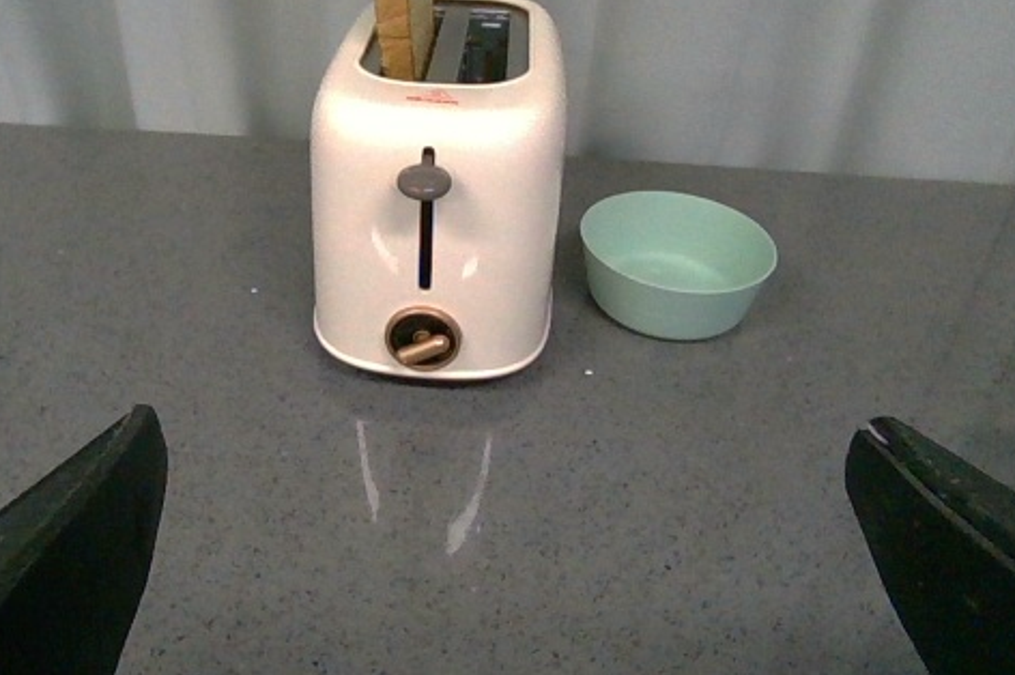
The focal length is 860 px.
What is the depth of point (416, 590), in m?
0.36
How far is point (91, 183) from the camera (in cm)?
68.7
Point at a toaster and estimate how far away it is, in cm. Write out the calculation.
Position in the image: (435, 173)
Opposite edges: (312, 185), (560, 185)
Apparent size = 560 − 312 = 248 px
Physical size ≈ 12.1 cm
Distance = focal length × physical size / apparent size = 860 × 12.1 / 248 = 42.0 cm
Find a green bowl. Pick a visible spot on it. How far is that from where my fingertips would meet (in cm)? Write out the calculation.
Where the fingertips would meet: at (498, 442), depth ≈ 10.2 cm
Green bowl: at (678, 265), depth ≈ 58.5 cm
Ahead = object depth − fingertip depth = 58.5 − 10.2 = 48.3 cm
Right of the fingertips ≈ 16.5 cm
Down from the fingertips ≈ -1.9 cm
Total distance = √(ahead² + right² + down²) = √(48.3² + 16.5² + (-1.9)²) = 51.1 cm
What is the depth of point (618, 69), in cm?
71.1
